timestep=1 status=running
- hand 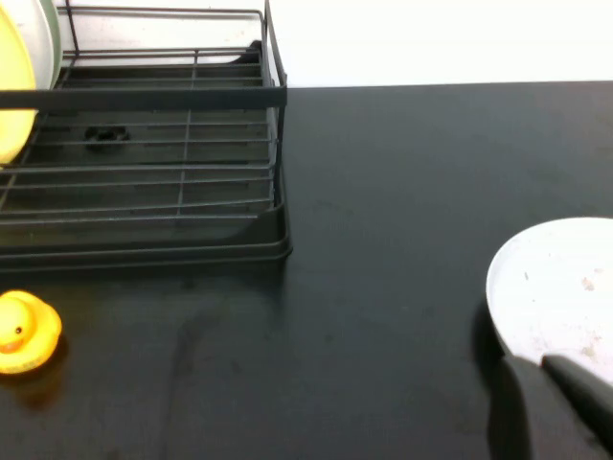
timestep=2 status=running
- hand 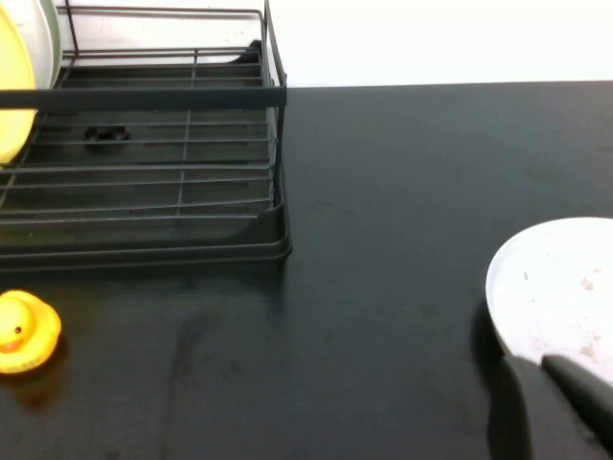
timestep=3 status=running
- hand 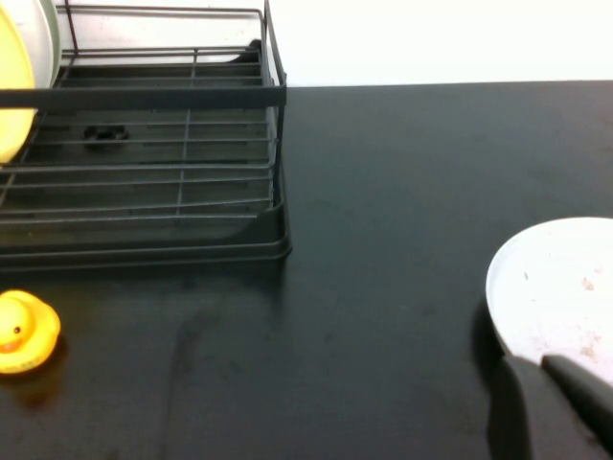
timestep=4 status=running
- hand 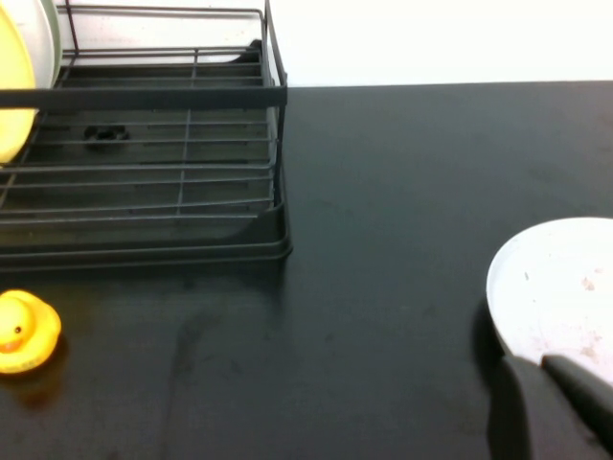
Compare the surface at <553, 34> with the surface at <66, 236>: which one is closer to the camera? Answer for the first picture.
surface at <66, 236>
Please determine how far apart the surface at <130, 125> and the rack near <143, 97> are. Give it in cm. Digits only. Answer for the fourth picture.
21.1
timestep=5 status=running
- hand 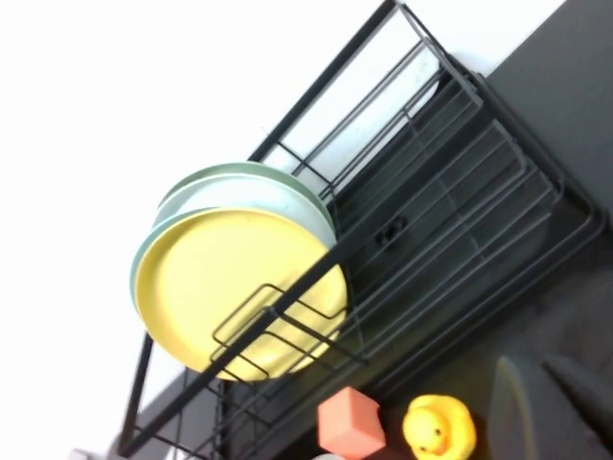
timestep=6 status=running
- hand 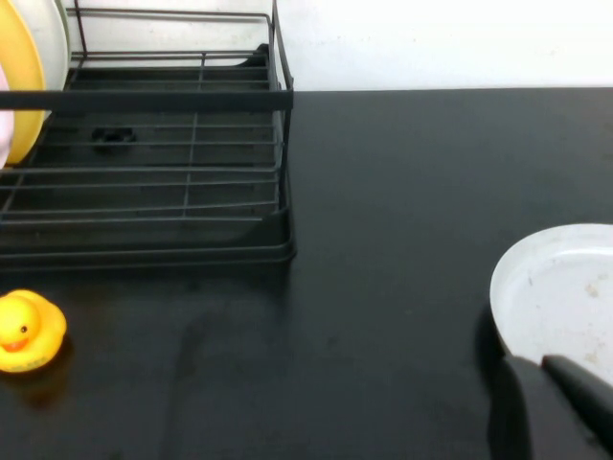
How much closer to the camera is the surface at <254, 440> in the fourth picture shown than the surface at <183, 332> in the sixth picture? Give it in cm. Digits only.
5.6
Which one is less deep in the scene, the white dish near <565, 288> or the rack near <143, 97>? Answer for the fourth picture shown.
rack
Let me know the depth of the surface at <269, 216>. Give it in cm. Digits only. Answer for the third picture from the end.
44.4
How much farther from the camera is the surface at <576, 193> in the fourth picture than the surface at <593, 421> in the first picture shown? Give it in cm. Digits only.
44.2
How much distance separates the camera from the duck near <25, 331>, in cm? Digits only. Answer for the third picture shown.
33.9
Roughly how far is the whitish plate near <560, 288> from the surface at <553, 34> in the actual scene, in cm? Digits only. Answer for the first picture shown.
42.1
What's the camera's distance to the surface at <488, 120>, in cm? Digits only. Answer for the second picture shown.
62.6
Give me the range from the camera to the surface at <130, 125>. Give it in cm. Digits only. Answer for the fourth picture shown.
55.5
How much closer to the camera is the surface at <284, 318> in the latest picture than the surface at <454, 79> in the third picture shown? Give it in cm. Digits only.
32.9
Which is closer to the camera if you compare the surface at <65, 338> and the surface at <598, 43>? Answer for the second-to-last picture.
surface at <598, 43>
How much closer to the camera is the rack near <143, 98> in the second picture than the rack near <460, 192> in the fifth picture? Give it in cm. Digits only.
20.0
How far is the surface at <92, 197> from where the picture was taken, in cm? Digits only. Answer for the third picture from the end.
48.1
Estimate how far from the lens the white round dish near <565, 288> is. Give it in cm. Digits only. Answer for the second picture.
42.7
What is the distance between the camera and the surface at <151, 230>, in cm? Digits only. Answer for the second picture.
45.2
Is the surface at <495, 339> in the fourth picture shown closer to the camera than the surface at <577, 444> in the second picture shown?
no
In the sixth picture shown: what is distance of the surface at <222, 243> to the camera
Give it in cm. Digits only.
44.0
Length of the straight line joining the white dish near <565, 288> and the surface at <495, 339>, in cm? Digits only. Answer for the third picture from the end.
7.3
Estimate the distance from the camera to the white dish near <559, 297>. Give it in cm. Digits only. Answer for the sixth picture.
42.3
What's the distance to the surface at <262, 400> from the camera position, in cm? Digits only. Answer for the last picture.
35.3
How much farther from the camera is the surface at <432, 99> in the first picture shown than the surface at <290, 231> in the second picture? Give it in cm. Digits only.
18.0
